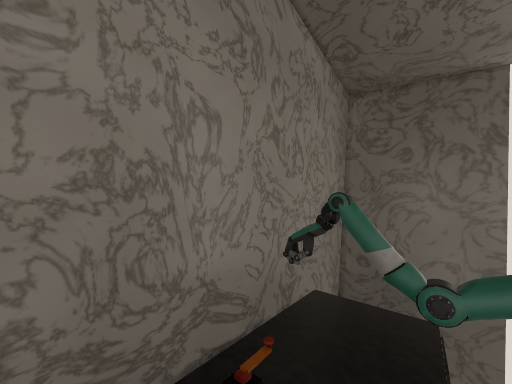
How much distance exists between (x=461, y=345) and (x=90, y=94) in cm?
274.5

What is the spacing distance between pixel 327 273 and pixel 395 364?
1.187 m

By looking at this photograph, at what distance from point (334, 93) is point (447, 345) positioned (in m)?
2.258

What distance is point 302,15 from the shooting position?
1489 mm

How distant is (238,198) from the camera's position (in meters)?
1.056

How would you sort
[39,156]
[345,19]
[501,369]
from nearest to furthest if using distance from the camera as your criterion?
[39,156], [345,19], [501,369]

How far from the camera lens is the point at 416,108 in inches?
83.56

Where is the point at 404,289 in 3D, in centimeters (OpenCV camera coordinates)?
(41.0, 26.9, 65.2)

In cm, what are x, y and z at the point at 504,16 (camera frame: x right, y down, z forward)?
(146.5, -103.4, 139.1)

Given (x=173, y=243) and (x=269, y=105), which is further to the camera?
(x=269, y=105)

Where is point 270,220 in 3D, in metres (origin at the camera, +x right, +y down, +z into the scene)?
(0.079, 0.155, 1.282)

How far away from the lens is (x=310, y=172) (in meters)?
1.712

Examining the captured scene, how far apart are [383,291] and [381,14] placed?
2.149 metres

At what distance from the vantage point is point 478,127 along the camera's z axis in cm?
187.0

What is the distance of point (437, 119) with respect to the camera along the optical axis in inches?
79.81

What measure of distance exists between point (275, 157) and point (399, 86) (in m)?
1.733

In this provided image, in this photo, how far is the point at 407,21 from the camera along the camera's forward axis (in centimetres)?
147.7

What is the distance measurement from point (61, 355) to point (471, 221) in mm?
2507

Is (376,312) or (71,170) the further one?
(376,312)

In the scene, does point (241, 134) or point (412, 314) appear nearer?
point (241, 134)

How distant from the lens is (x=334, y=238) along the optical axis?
2.221 m

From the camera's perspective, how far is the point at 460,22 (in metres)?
1.456

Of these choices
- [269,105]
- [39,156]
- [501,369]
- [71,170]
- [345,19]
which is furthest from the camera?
[501,369]
